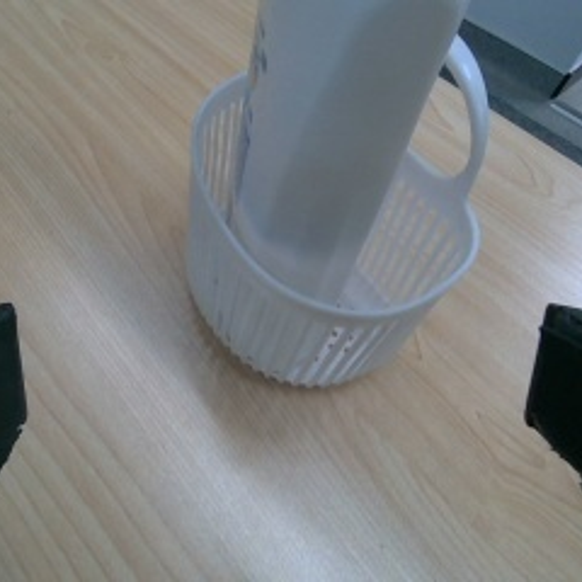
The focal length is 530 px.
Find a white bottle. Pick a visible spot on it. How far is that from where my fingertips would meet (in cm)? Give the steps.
Where the fingertips would meet: pixel (268, 321), depth ≈ 11.2 cm
White bottle: pixel (347, 54), depth ≈ 12.5 cm
Ahead = object depth - fingertip depth = 12.5 - 11.2 = 1.3 cm
Right of the fingertips ≈ 2.0 cm
Down from the fingertips ≈ -6.3 cm
Distance = sqrt(ahead^2 + right^2 + down^2) = sqrt(1.3^2 + 2.0^2 + (-6.3)^2) = 6.7 cm
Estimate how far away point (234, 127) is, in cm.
25.2
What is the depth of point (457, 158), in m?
0.364
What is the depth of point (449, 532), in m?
0.230
